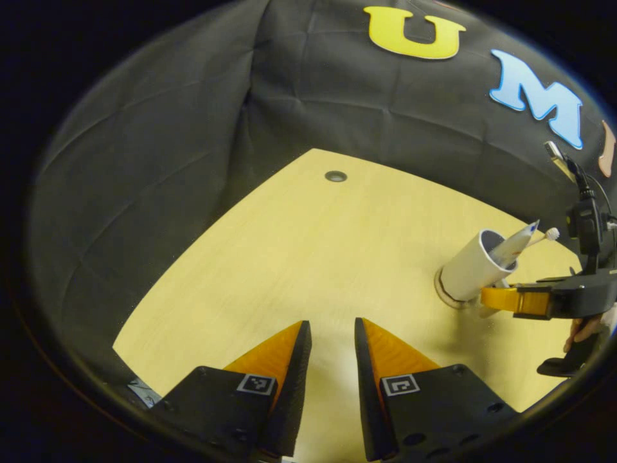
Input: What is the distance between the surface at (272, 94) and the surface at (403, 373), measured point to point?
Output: 95.8 centimeters.
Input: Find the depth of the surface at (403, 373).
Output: 6.7 centimeters.
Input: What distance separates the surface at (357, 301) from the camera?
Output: 29.4 centimeters.
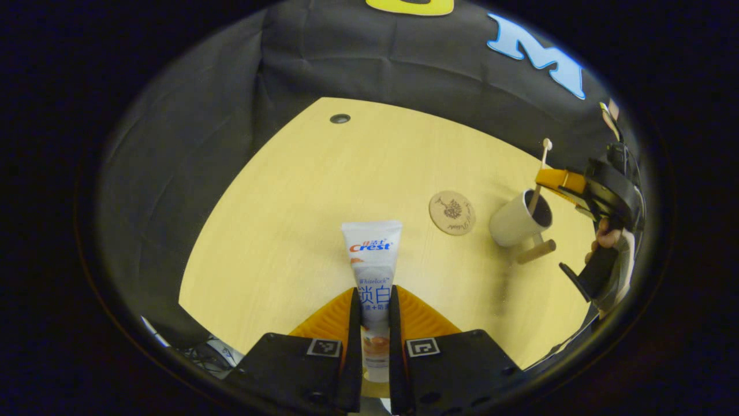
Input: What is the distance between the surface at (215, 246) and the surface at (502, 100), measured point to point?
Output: 95.4 centimeters.
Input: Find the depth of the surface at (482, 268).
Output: 26.0 centimeters.
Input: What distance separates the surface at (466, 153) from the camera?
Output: 39.3 centimeters.
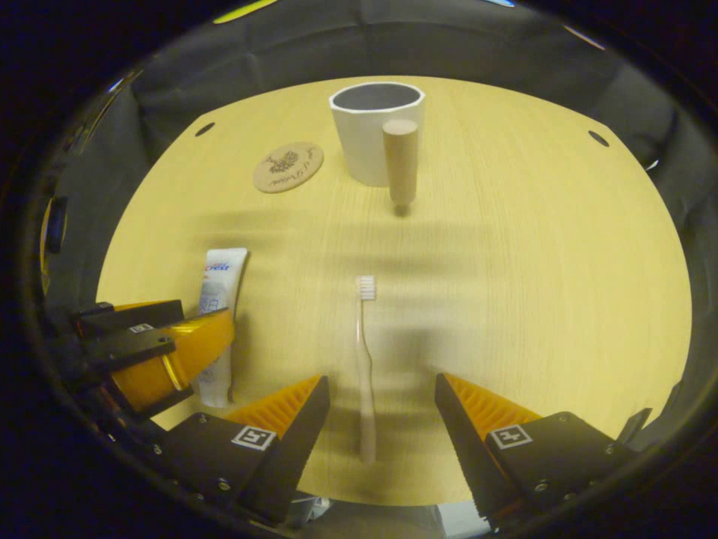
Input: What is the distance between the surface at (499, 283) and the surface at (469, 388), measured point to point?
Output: 10.6 centimeters.
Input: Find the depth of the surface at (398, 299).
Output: 18.6 centimeters.
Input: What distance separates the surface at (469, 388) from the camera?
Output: 11.5 centimeters.
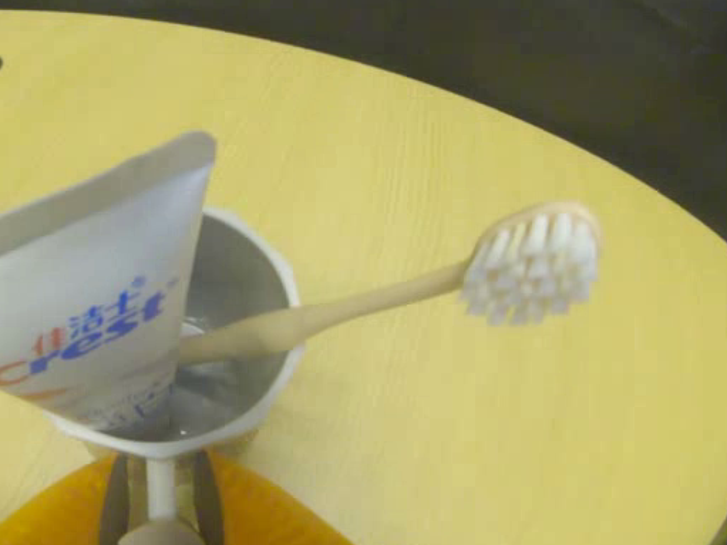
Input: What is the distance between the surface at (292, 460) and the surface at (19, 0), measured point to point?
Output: 65.3 centimeters.
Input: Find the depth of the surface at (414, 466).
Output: 21.2 centimeters.
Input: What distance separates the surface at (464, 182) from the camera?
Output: 34.2 centimeters.
